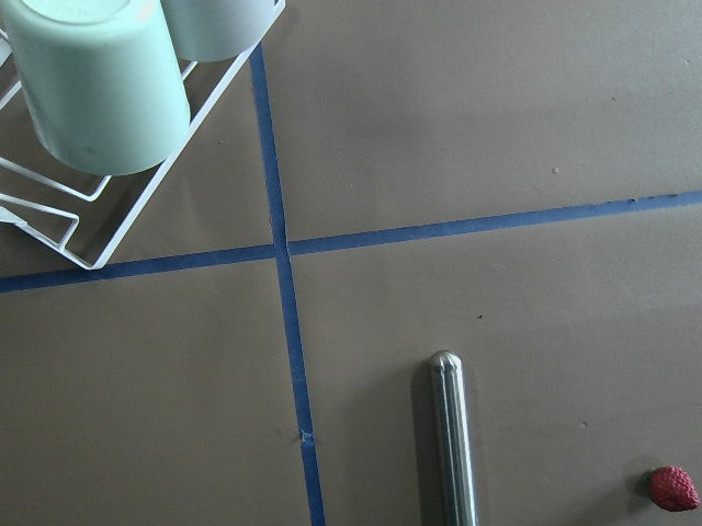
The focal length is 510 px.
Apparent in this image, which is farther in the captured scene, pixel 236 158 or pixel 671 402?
pixel 671 402

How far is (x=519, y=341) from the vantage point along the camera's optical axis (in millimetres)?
373

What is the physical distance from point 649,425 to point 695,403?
0.041 metres

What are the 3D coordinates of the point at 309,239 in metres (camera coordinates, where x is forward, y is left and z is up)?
(0.355, 0.029, 0.018)

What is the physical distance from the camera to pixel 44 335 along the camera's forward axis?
0.336 metres

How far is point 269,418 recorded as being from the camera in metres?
0.354

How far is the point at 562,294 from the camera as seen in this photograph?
14.80 inches

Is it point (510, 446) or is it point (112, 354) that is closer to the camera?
point (112, 354)

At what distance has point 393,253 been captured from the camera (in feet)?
1.187

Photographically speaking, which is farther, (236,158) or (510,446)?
(510,446)

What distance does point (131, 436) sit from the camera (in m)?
0.343

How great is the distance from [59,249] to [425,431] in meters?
0.276

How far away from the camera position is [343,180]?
0.357 meters

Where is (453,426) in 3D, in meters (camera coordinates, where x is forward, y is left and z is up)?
(0.352, -0.070, -0.111)

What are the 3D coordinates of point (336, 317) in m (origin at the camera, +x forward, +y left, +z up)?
(0.358, 0.011, -0.036)

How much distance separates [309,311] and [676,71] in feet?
1.079

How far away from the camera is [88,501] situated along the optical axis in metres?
0.341

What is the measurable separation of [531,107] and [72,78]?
298 mm

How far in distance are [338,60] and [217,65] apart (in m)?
0.082

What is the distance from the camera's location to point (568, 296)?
14.82 inches

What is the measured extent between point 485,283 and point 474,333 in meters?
0.037
